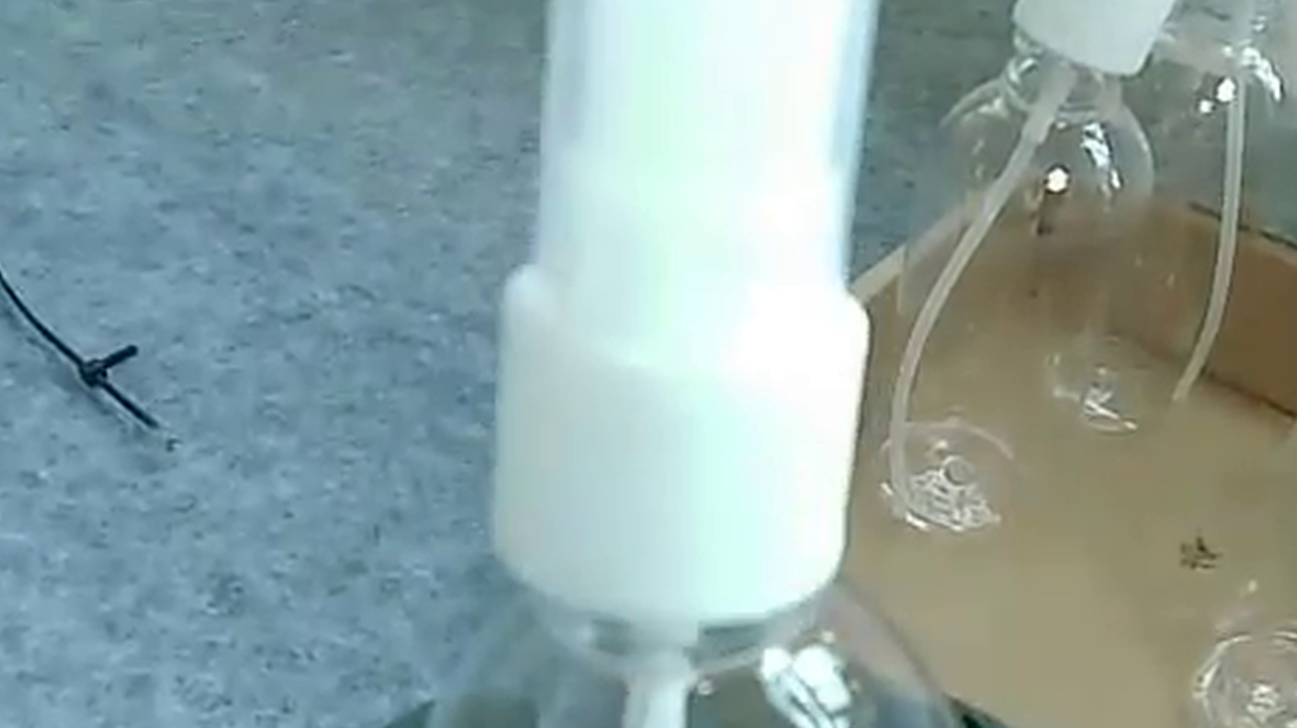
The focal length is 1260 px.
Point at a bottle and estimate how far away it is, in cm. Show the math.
Position in the image: (1048, 158)
Endpoints: (945, 119), (1150, 181)
Span in pixels = sqrt((1150 - 945)^2 + (181 - 119)^2) = 214 px
Actual span: about 3.8 cm
Depth = focal length * actual span / span in pixels = 1260 * 3.8 / 214 = 22.4 cm
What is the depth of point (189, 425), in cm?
28.8
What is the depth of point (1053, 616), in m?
0.26
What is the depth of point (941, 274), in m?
0.24
